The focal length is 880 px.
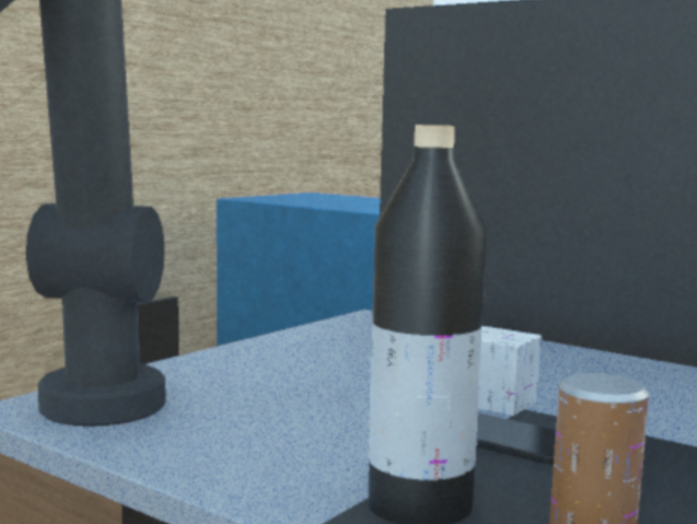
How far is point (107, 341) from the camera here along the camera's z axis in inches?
36.09

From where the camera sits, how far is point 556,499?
2.178 feet

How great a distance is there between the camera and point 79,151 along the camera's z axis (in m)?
0.874

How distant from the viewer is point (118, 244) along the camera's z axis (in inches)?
34.80

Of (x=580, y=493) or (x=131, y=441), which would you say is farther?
(x=131, y=441)

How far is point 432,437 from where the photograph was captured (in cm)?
67.1

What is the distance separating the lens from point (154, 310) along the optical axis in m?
2.396

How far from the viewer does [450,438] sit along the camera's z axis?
67.5 centimetres

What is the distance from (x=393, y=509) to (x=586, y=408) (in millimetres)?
173

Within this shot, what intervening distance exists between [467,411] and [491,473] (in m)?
0.140

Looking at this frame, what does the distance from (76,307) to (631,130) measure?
0.803 metres

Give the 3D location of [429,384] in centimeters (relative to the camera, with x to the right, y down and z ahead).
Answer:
(6.2, 9.4, 66.4)

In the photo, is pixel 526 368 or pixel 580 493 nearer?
pixel 580 493

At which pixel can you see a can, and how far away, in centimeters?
[598,460], 63.4 centimeters

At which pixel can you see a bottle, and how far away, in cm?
[426,342], 65.9 cm

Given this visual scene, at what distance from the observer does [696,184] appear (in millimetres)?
1206

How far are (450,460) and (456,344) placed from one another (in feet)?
0.306

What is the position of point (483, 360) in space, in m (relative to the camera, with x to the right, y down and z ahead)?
(0.151, 0.110, 0.969)
